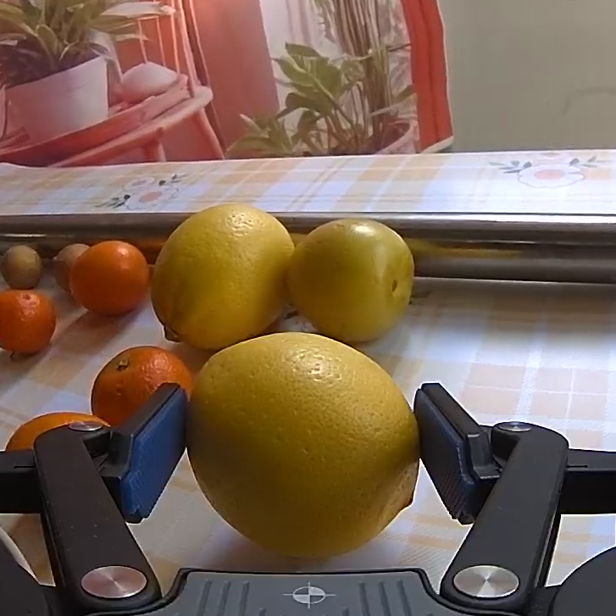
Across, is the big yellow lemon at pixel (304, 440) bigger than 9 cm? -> no
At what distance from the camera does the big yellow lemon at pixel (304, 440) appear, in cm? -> 11.6 cm
